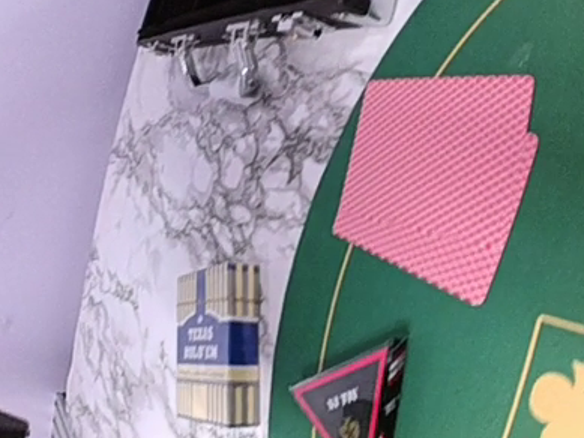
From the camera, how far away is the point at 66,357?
64.0cm

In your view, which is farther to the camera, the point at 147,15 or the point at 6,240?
the point at 6,240

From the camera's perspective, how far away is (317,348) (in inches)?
9.37

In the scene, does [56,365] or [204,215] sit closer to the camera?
[204,215]

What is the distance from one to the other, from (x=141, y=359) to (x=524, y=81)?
355mm

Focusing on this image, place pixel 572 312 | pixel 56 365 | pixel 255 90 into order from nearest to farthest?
pixel 572 312
pixel 255 90
pixel 56 365

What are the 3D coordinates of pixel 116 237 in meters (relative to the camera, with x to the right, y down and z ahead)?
(-0.176, 0.018, 0.499)

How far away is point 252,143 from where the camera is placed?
316 millimetres

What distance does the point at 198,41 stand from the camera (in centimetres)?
36.8

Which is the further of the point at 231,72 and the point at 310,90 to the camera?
the point at 231,72

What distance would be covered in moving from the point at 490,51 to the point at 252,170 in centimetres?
16.5

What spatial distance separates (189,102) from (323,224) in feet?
0.682

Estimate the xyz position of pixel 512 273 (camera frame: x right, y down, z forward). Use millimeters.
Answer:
(75, 18, 165)

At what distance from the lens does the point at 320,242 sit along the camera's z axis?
0.818ft

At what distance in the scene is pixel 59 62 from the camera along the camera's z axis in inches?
21.31

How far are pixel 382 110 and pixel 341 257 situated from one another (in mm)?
69

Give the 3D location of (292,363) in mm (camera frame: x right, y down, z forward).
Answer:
(0, 72, 251)

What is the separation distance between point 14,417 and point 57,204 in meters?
0.434

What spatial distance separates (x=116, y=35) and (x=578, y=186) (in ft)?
1.831

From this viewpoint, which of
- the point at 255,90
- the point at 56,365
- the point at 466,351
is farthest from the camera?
the point at 56,365

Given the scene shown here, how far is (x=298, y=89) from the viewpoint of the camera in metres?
0.288

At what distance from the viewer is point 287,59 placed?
0.992ft

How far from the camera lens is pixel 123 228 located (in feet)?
1.605
